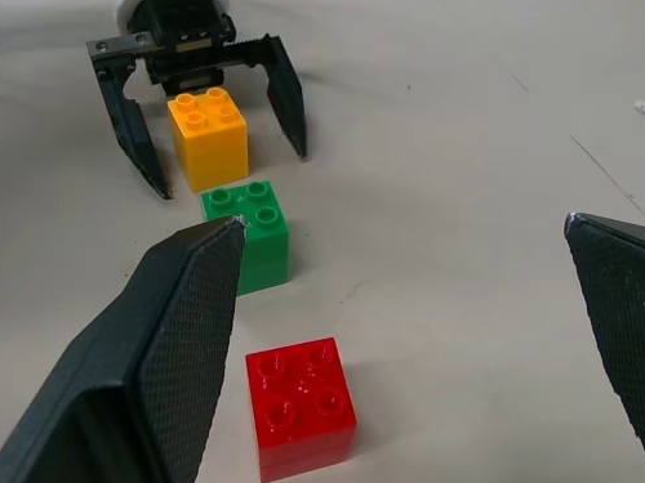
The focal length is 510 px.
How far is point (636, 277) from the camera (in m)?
0.077
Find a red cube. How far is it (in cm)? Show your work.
Pixel: (298, 407)
Opposite edges: (253, 419), (351, 398)
Size in the image = √((351 - 253)² + (419 - 398)²) = 100 px
Physical size ≈ 3.2 cm
Depth = focal length · physical size / size in the image = 510 · 3.2 / 100 = 16.3 cm
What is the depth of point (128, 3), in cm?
25.8
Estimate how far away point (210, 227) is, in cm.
8.9
